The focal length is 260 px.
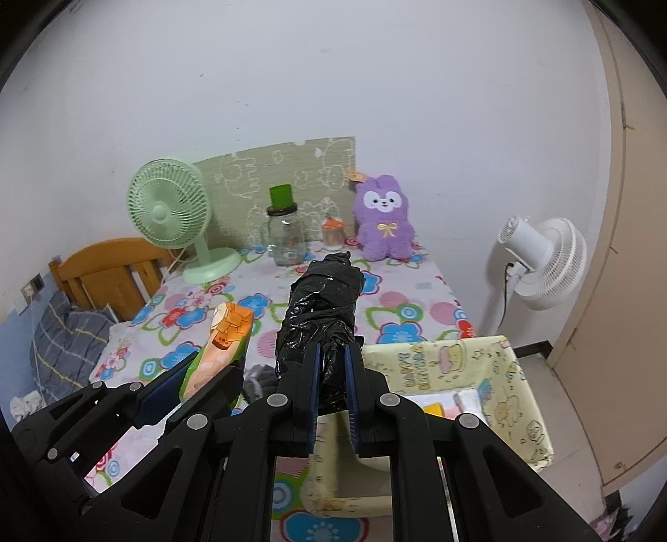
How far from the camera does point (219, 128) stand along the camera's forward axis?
21.36 inches

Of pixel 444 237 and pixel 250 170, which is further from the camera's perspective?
pixel 444 237

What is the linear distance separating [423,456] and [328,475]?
0.146m

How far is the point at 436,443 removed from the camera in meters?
0.063

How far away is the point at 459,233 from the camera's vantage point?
2.304 feet

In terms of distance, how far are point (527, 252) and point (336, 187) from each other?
1.804 ft

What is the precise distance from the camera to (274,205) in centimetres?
54.3

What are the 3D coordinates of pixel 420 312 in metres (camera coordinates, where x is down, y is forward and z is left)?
(0.045, 0.427, -0.155)

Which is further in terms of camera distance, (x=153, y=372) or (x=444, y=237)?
(x=444, y=237)

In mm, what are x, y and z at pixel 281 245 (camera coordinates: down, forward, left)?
(-93, 578, 115)

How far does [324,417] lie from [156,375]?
33.4 cm

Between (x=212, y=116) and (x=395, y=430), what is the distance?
75.1 cm

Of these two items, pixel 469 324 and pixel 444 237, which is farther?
pixel 444 237

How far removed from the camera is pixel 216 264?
61.4 cm

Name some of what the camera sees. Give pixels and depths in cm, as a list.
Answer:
- green fan (166, 212): 43.7 cm
- pale yellow box (492, 367): 23.7 cm
- tissue pack (227, 337): 13.2 cm

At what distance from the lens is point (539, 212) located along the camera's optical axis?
63.7 cm

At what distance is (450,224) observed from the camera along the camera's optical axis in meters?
0.688

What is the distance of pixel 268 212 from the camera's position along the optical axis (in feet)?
1.791
